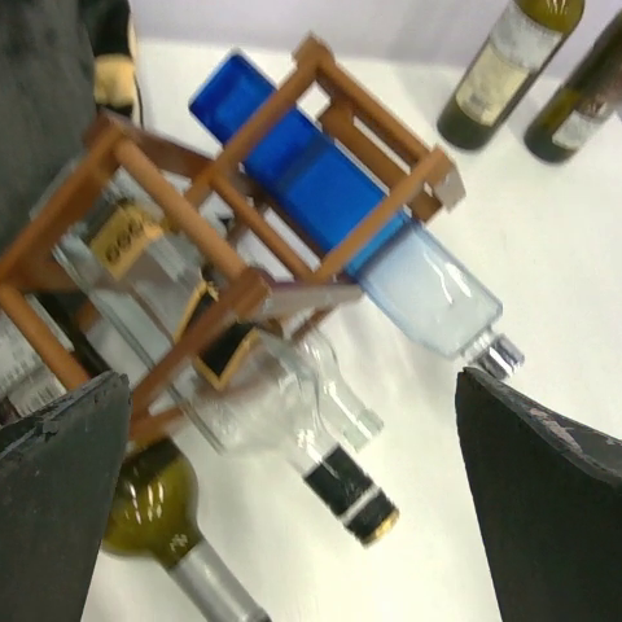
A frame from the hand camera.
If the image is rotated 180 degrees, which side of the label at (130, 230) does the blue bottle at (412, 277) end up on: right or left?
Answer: left
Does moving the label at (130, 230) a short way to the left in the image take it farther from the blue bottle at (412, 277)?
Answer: yes
